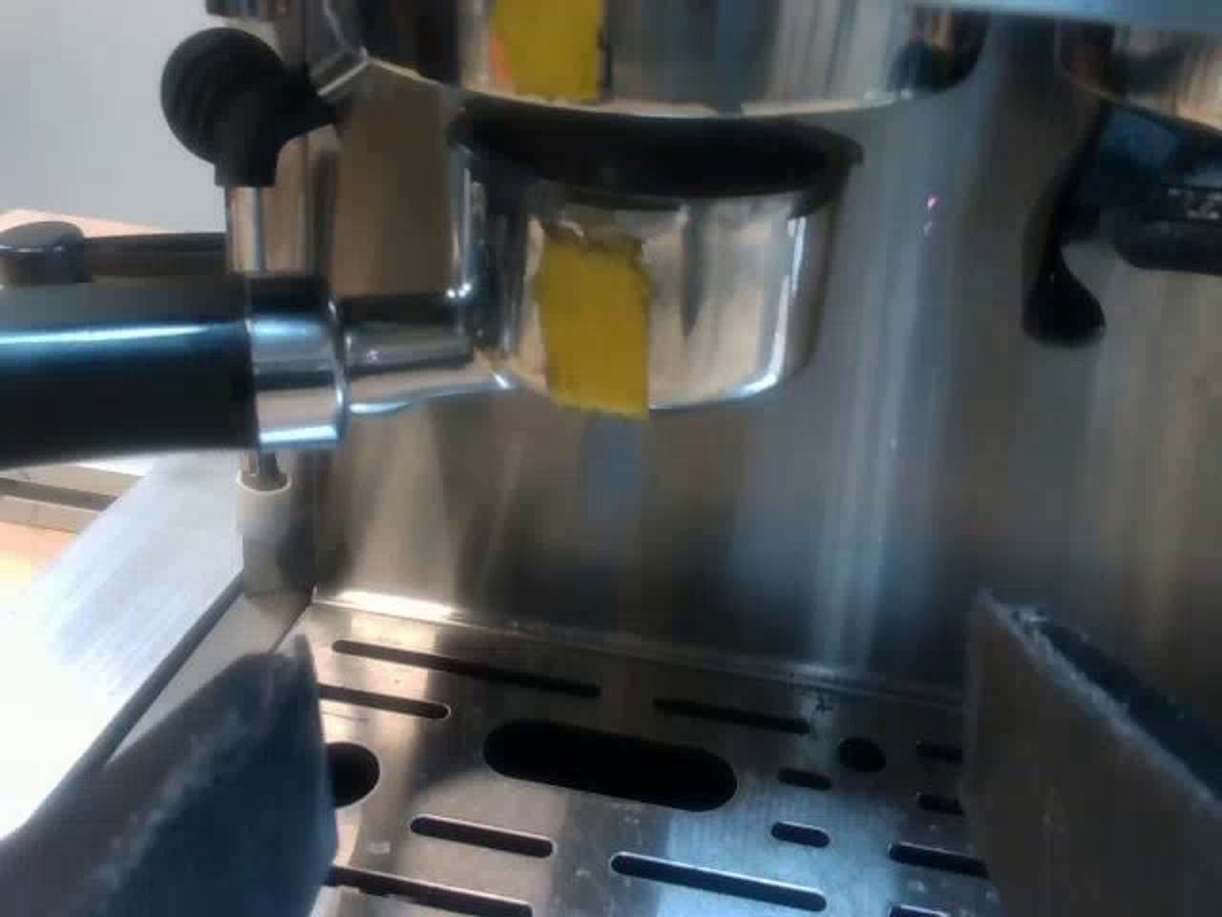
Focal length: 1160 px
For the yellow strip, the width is 16 millimeters.
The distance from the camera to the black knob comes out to 232 millimeters.
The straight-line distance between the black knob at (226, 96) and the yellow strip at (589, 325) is 114 millimeters.
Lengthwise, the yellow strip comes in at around 25 millimeters.
